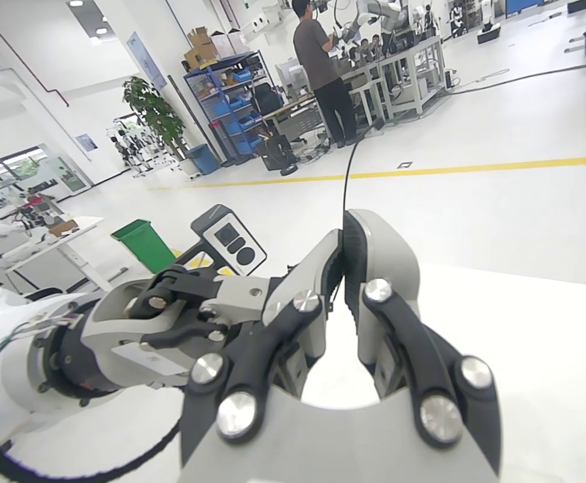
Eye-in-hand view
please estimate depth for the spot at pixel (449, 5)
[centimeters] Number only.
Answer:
447.9
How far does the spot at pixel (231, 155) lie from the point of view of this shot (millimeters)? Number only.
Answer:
5102
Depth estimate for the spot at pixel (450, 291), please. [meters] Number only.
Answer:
0.367
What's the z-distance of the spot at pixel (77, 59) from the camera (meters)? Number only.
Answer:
5.886
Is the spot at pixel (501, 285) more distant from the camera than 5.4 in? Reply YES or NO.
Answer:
YES
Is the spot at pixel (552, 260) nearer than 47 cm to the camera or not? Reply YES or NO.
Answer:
NO
